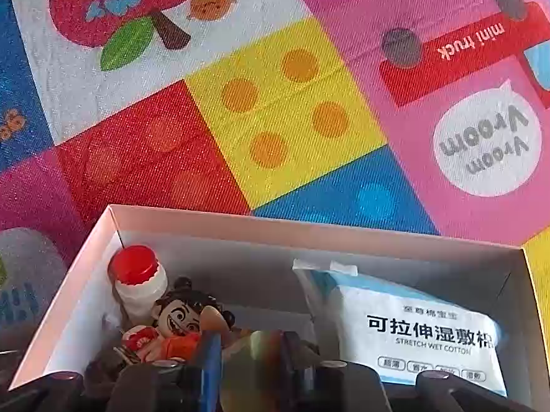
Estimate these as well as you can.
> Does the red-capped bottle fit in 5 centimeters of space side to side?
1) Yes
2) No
1
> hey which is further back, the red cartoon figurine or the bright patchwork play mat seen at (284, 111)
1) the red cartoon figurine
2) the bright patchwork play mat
2
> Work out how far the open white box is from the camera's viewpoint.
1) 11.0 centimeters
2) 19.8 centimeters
2
